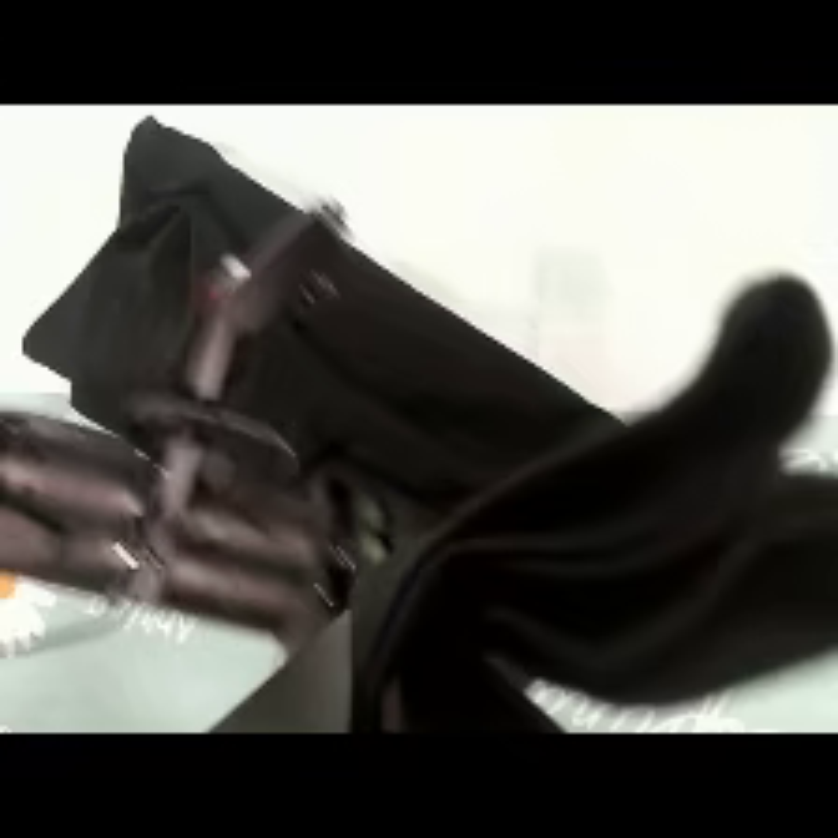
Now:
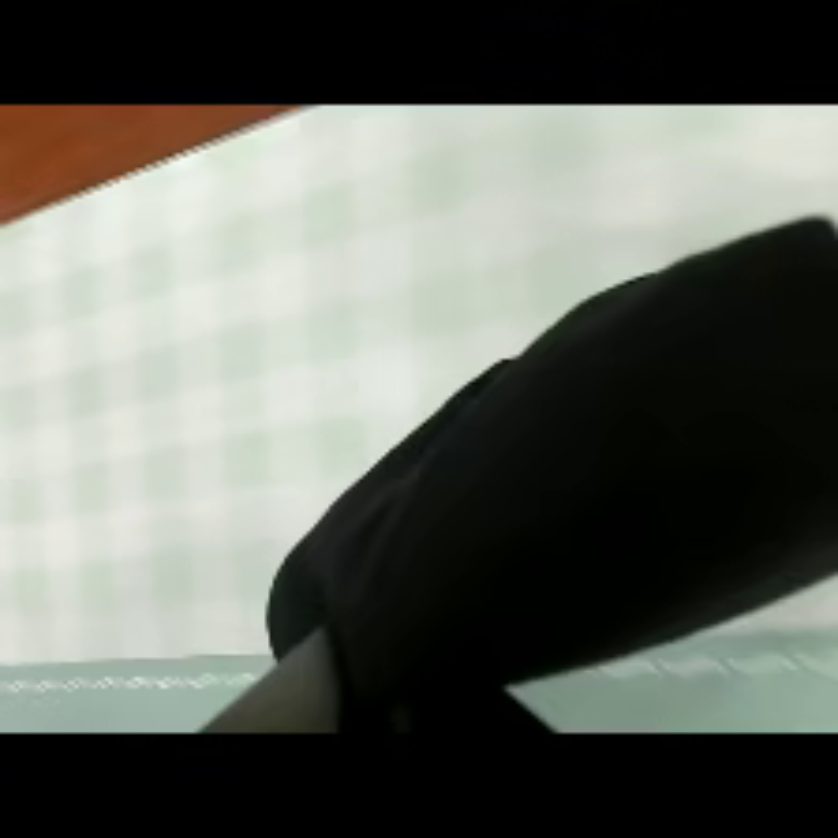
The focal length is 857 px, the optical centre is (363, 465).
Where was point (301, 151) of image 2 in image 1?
out of view
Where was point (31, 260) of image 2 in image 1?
out of view
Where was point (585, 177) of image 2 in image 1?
out of view
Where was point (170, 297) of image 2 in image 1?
out of view
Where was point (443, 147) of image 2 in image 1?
out of view
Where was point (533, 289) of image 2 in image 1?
out of view
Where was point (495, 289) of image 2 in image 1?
out of view
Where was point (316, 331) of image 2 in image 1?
out of view
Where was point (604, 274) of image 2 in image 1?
out of view
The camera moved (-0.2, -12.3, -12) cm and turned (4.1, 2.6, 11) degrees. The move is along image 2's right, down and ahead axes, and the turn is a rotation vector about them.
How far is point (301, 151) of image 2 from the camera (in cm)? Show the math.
Match in image 1: out of view, so can't triangulate
Depth ≈ 59.7 cm
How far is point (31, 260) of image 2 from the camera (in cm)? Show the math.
Match in image 1: out of view, so can't triangulate
Depth ≈ 72.8 cm
